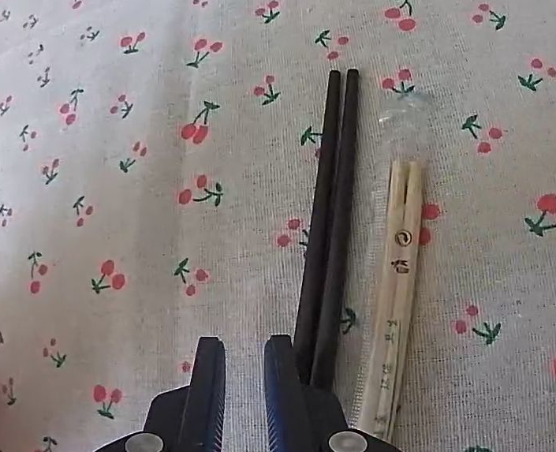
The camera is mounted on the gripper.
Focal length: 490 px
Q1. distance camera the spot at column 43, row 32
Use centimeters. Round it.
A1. 23 centimeters.

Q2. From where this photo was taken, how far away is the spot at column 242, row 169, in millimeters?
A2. 163 millimeters.

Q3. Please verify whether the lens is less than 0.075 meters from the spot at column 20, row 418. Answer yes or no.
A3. No.

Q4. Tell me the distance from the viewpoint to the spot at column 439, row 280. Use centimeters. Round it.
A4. 13 centimeters.

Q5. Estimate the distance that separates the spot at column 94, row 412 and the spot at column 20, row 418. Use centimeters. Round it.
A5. 4 centimeters.

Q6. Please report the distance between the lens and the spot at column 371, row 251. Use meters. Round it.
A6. 0.14 meters.

